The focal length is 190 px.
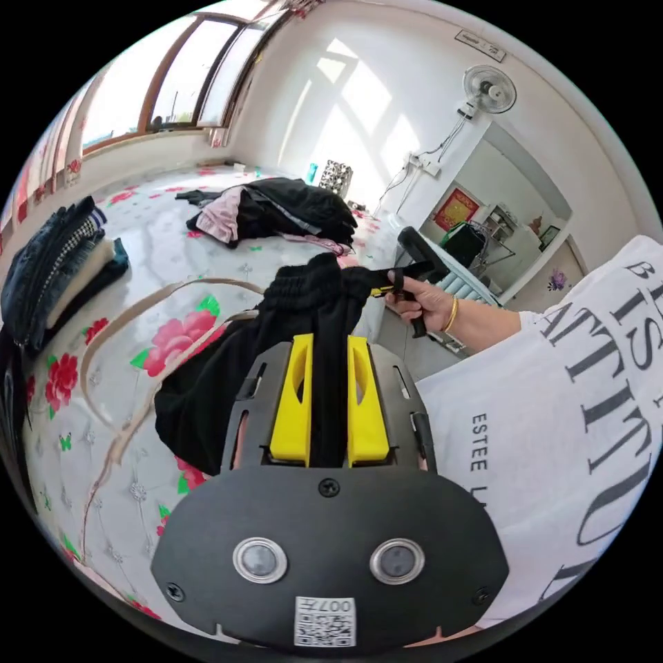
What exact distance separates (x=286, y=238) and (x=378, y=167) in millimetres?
1759

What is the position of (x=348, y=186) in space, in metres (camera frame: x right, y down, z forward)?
(0.163, -1.791, 1.911)

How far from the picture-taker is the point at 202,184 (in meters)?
1.096

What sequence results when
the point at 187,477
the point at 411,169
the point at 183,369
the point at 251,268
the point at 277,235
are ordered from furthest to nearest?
the point at 411,169
the point at 277,235
the point at 251,268
the point at 183,369
the point at 187,477

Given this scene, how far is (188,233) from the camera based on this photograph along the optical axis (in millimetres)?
659

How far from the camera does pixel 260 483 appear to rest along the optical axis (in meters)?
0.046

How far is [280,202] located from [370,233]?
0.846 meters

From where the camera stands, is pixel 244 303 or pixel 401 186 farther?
pixel 401 186

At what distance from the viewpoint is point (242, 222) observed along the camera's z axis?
27.98 inches

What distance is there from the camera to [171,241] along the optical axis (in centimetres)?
59.2

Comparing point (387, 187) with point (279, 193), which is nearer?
point (279, 193)

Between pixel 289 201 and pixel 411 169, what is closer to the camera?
pixel 289 201

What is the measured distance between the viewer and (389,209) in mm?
1938

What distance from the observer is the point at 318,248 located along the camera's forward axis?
92.0 cm

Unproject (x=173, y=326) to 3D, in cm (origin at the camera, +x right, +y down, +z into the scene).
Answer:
(-42.9, -3.0, 41.1)

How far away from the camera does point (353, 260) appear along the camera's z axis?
0.998 m

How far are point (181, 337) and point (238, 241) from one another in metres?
0.531

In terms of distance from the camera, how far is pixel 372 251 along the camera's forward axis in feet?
3.897

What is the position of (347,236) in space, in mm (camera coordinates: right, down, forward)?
(80, -621, 1105)

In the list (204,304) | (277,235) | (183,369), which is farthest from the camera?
(277,235)

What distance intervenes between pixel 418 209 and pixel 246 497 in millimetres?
2515

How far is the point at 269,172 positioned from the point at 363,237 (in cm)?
174.5

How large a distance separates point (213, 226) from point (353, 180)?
1.970m
